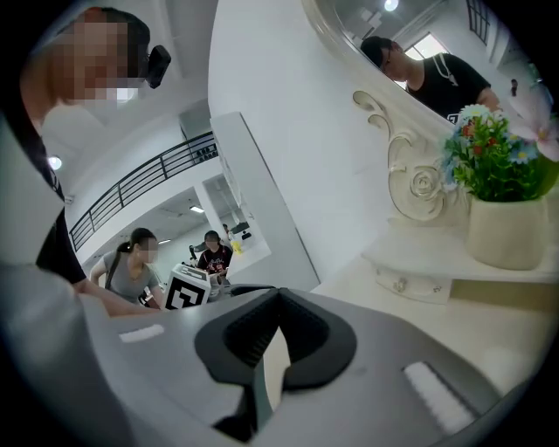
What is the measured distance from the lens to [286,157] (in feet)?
2.180

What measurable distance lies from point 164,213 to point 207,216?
1.730 m

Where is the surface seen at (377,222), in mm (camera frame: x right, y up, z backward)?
(302, 3, -343)

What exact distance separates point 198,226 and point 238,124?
16.189 ft

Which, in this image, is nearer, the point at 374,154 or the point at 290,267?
the point at 374,154

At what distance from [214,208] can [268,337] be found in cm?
333.5

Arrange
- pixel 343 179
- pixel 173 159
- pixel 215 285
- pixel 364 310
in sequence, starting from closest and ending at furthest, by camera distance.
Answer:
pixel 364 310, pixel 215 285, pixel 343 179, pixel 173 159

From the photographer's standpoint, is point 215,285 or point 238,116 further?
point 238,116

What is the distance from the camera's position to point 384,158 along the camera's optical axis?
24.6 cm

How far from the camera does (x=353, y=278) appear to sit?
12.82 inches

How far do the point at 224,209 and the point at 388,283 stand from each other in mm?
5053

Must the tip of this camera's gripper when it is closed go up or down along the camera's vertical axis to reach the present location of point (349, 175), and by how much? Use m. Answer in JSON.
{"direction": "up", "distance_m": 0.205}

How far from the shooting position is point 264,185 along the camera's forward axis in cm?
94.9

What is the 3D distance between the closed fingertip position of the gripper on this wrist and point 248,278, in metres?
0.897

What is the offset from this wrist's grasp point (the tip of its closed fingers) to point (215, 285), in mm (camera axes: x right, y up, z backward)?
(-102, -56, -96)

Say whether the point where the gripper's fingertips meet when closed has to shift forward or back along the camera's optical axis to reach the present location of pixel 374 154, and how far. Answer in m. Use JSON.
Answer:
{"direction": "forward", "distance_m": 0.158}

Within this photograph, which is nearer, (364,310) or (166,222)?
(364,310)

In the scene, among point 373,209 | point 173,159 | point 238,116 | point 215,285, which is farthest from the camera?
point 173,159

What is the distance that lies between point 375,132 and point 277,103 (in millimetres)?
472

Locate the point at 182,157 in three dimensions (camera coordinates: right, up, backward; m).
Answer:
(-2.586, 1.772, -2.863)

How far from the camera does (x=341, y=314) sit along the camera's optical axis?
2.47 inches

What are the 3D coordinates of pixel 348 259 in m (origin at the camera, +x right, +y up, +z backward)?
(0.330, -0.170, -0.558)

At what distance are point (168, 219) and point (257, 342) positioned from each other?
502.0 cm

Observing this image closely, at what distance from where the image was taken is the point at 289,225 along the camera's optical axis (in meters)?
0.994

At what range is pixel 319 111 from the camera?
33.3cm

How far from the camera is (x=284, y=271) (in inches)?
38.48

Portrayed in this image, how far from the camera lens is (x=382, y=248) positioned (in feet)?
0.778
